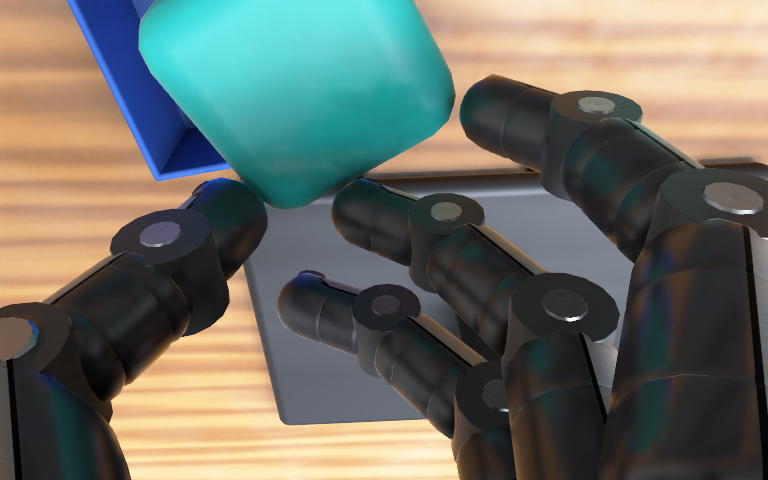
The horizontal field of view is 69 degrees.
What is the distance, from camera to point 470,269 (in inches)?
4.06

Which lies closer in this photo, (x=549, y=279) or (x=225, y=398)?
(x=549, y=279)

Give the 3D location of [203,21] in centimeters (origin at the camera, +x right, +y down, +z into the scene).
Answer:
(-3.5, -4.2, 10.6)

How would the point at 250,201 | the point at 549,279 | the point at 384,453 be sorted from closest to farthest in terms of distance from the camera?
the point at 549,279
the point at 250,201
the point at 384,453

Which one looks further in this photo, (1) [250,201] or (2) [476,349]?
(2) [476,349]

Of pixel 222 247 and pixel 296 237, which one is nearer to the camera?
pixel 222 247

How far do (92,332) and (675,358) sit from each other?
86 millimetres

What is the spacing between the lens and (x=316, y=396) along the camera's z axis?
0.342 meters

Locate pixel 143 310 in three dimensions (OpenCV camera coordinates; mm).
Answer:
(-43, 13, 99)

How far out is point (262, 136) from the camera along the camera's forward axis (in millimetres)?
119

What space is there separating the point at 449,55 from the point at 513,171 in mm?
66

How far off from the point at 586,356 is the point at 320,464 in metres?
0.371

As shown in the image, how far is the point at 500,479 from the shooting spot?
3.64 inches

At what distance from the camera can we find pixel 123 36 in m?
0.203

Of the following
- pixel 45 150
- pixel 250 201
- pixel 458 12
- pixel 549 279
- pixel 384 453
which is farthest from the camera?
pixel 384 453

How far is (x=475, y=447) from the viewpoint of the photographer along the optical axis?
0.099m

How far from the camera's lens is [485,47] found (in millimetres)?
233

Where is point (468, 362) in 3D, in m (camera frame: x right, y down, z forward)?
(0.017, 0.025, 0.113)

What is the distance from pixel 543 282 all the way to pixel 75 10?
170 millimetres

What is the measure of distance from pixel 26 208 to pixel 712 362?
11.98 inches

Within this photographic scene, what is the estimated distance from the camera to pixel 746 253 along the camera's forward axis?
6.4 centimetres

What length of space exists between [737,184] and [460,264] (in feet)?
0.152

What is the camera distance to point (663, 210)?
0.075 m
